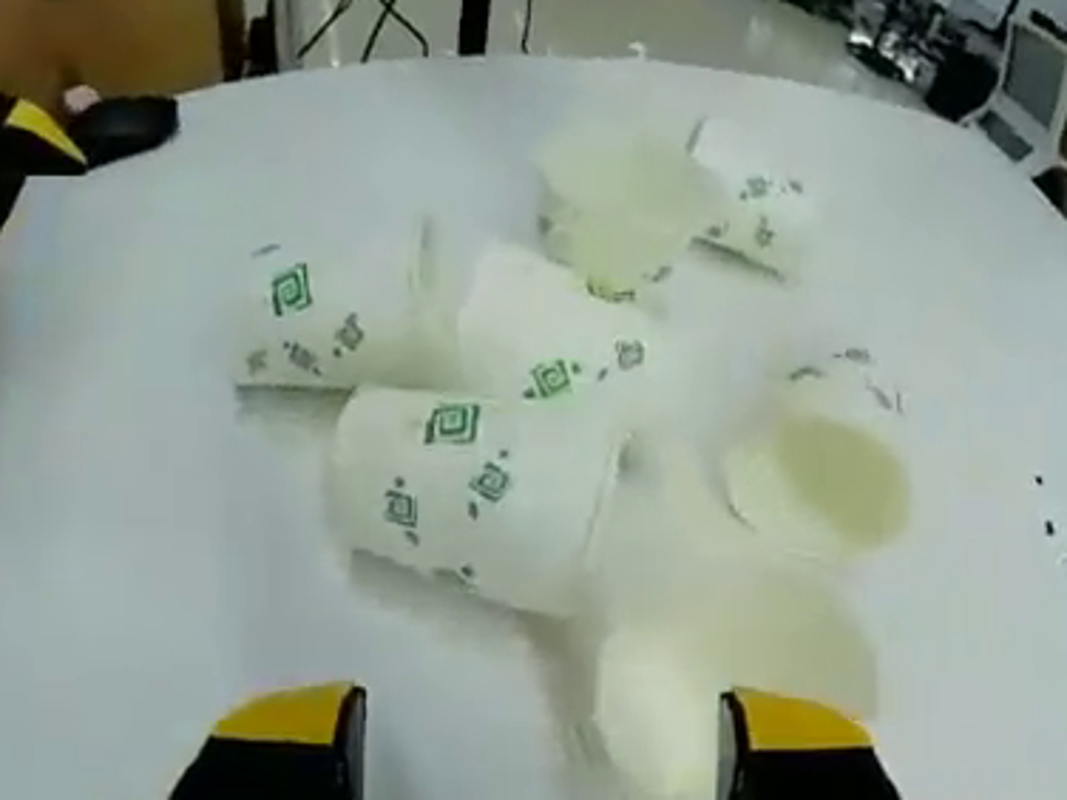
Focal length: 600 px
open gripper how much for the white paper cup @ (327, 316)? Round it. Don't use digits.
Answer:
two inches
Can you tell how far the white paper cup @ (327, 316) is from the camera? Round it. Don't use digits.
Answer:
eight inches
